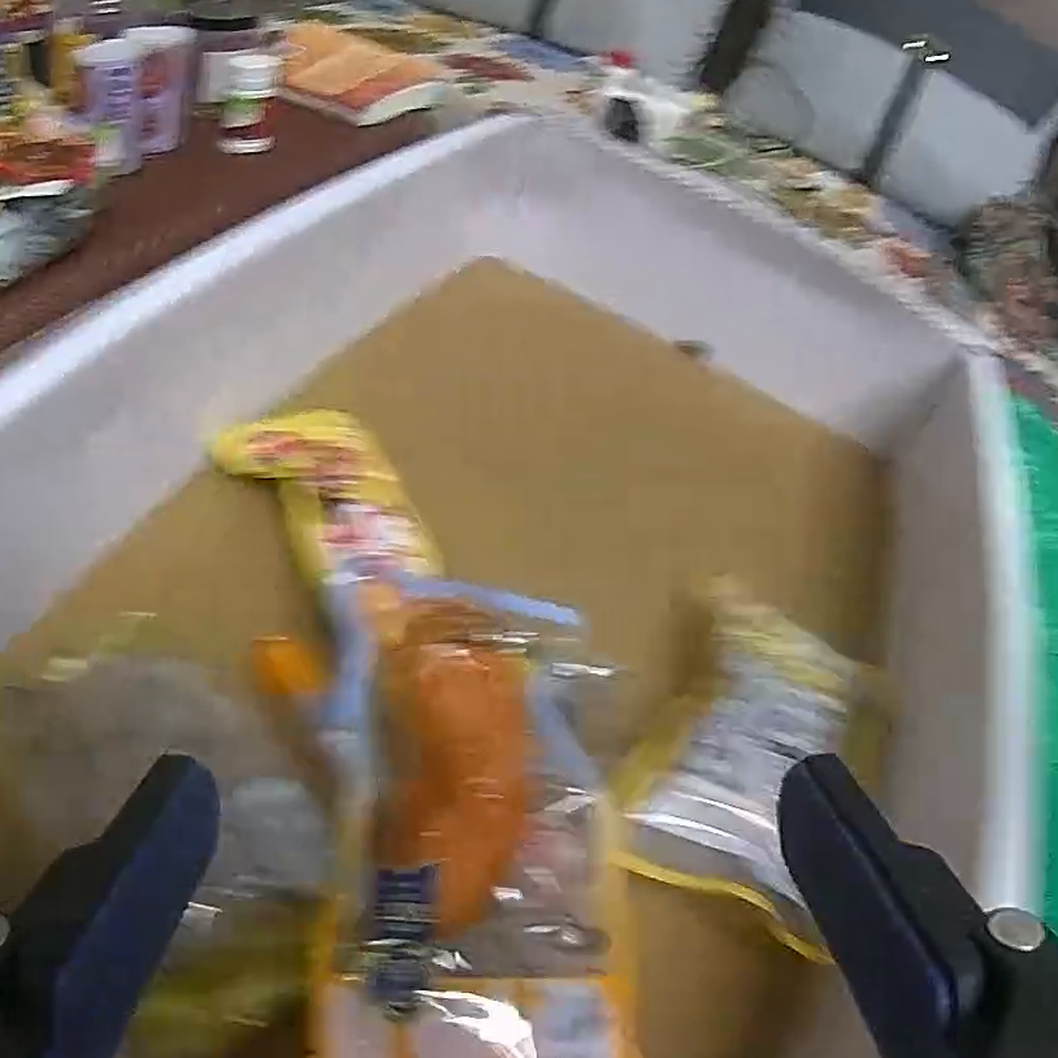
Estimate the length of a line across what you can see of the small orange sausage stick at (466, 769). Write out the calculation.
Real size ≈ 3.7 cm
Endpoints: (397, 767), (526, 771)
Size in the image = √((526 − 397)² + (771 − 767)²) = 129 px
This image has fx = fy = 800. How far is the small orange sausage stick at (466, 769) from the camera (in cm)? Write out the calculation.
Distance from the camera = focal length × real size ÷ size in the image = 800 × 3.7 ÷ 129 = 22.9 cm
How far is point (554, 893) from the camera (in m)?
0.199
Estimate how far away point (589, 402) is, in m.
0.409
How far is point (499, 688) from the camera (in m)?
0.240
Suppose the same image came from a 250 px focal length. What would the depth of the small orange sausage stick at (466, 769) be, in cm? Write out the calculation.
Distance from the camera = focal length × real size ÷ size in the image = 250 × 3.7 ÷ 129 = 7.2 cm
